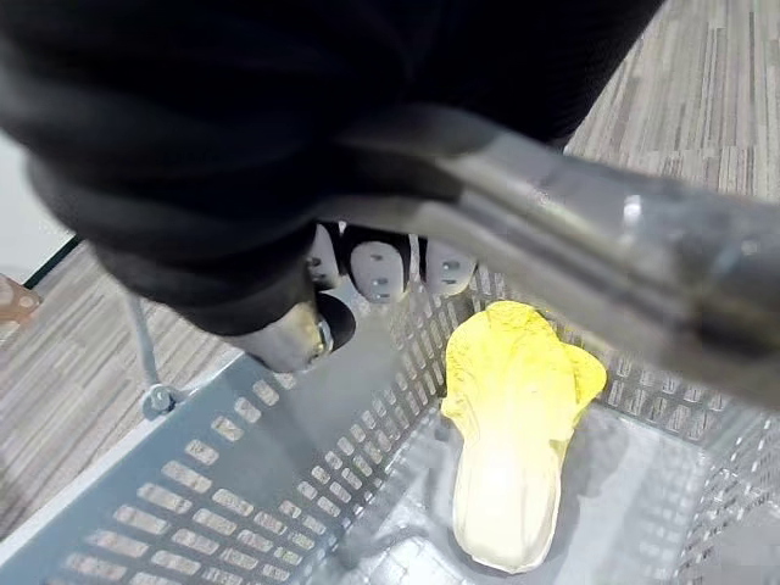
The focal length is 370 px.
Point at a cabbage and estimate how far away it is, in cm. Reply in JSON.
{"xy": [511, 413], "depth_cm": 26.1}
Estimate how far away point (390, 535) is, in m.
0.283
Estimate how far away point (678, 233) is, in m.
0.048
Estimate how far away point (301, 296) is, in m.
0.083
